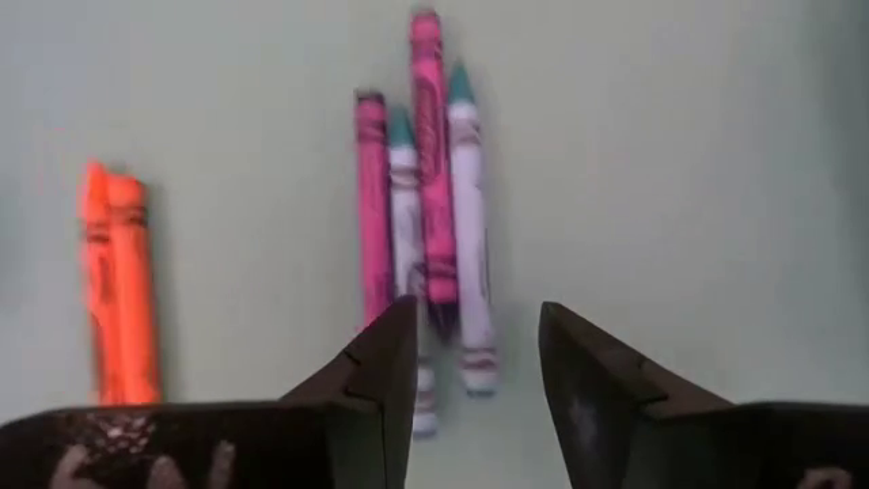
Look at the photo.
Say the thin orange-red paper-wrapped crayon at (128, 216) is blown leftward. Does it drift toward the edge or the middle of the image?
the edge
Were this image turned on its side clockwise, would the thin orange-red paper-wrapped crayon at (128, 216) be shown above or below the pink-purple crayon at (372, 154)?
above
